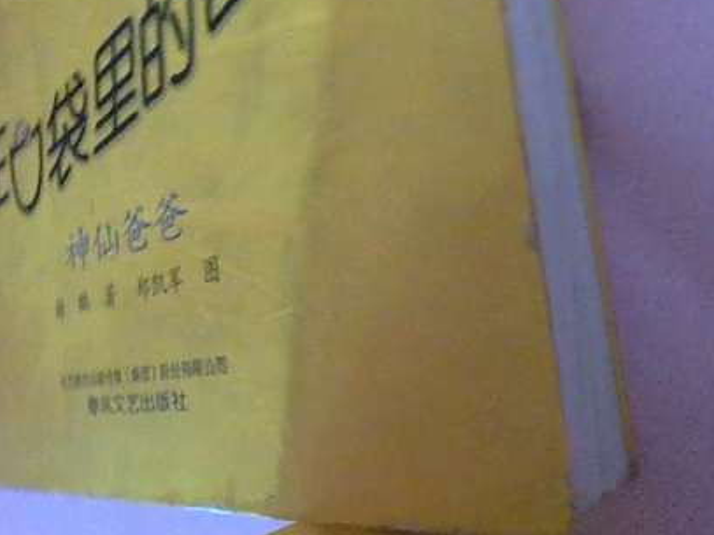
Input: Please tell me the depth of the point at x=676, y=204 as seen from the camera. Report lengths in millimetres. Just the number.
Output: 92
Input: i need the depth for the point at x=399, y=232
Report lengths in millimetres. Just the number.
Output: 77
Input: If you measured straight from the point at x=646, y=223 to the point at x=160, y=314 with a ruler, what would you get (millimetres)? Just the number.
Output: 71
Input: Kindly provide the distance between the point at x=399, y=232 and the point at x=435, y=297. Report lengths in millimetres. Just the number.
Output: 8
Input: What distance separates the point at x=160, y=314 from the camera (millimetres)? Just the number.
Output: 103
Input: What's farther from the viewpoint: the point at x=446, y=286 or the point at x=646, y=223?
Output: point at x=646, y=223
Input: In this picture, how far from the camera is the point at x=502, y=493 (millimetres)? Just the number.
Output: 71
